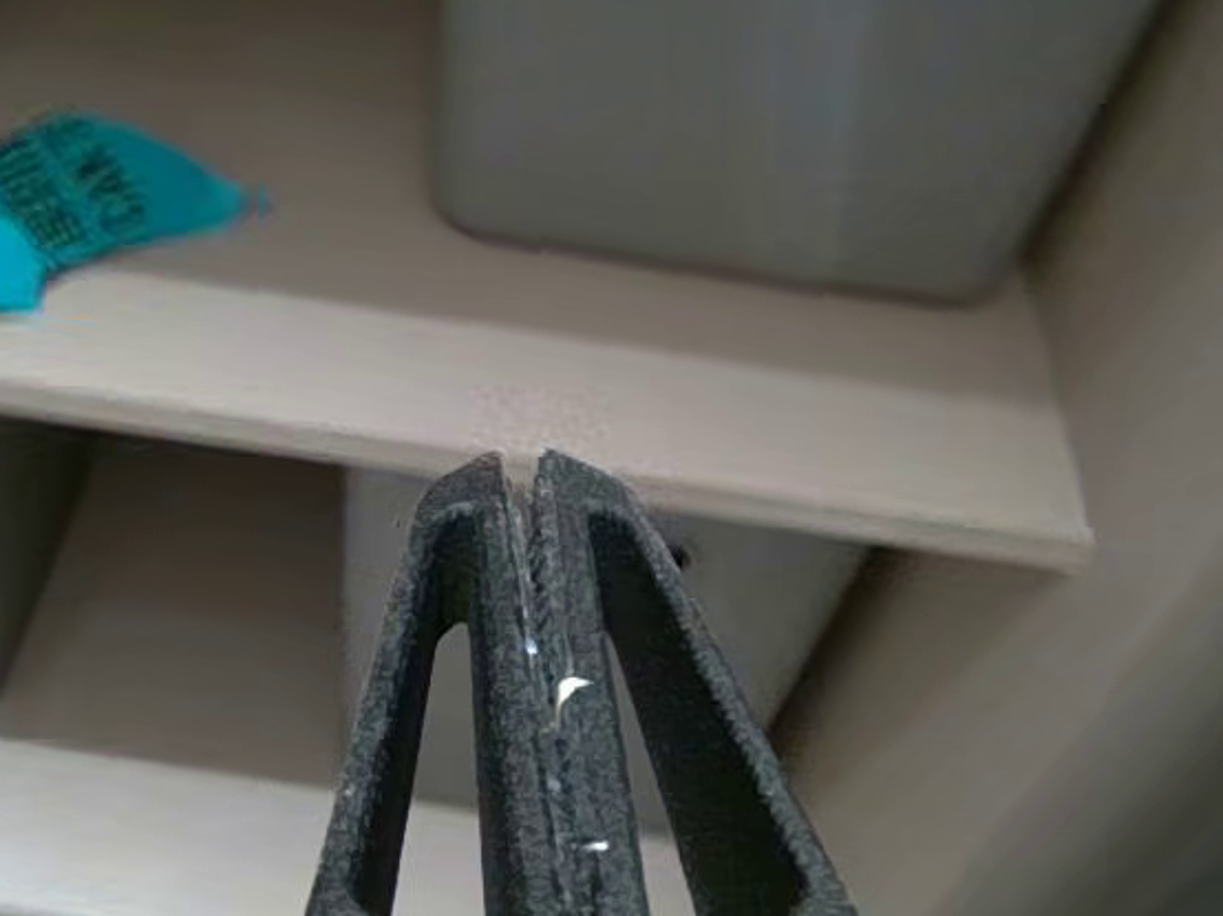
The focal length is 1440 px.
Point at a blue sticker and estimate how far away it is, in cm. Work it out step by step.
Pixel: (71, 188)
Endpoints: (9, 138), (65, 270)
Span in pixels = √((65 − 9)² + (270 − 138)²) = 143 px
Real span ≈ 5.5 cm
Distance from the camera = focal length × real span / span in pixels = 1440 × 5.5 / 143 = 55.4 cm
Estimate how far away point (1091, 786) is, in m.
0.513
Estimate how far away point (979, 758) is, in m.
0.565
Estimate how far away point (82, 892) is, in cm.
80.2
